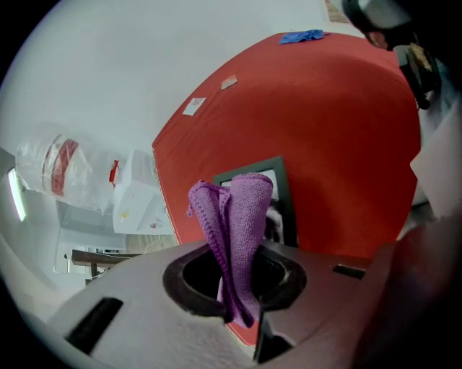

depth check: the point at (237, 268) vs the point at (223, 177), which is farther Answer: the point at (223, 177)
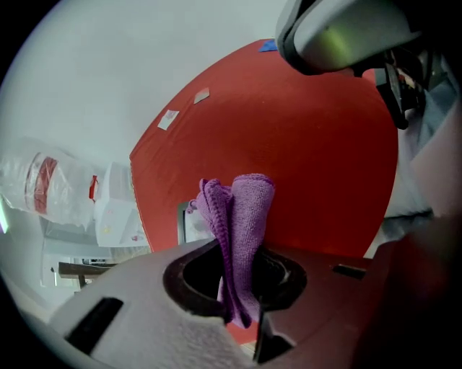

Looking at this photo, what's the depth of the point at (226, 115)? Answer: roughly 8.9 inches
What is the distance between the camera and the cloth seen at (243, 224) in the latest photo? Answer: roughly 3.3 inches
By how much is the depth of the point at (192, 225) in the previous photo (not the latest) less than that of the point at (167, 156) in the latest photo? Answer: 3.1 inches
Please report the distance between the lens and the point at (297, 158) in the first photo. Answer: roughly 5.4 inches
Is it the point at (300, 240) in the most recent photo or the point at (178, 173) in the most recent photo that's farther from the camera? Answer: the point at (178, 173) in the most recent photo
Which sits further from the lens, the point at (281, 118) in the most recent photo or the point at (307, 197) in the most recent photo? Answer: the point at (281, 118) in the most recent photo
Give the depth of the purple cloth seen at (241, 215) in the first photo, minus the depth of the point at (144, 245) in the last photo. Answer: -14.0 inches
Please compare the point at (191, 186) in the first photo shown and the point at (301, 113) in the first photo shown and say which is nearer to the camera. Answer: the point at (301, 113) in the first photo shown
